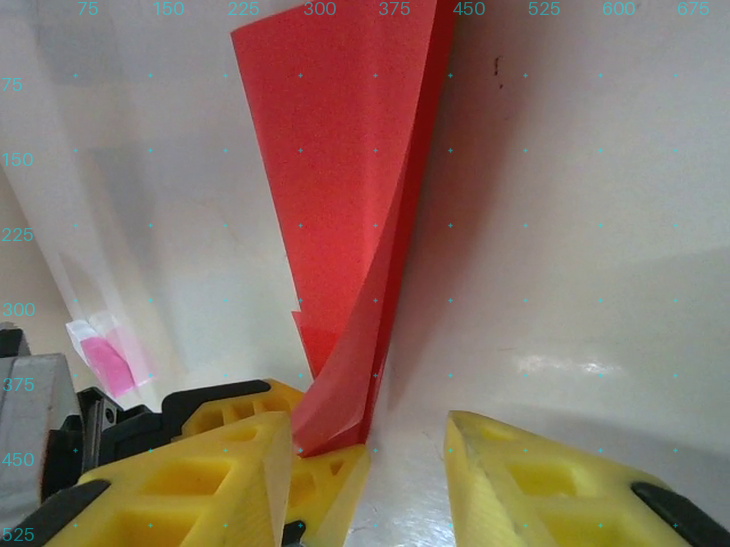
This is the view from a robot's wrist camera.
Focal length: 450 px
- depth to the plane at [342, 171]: 5.1 inches.
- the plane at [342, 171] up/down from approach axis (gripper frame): Up: 1.6 inches.
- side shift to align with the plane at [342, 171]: Left: 0.3 inches.
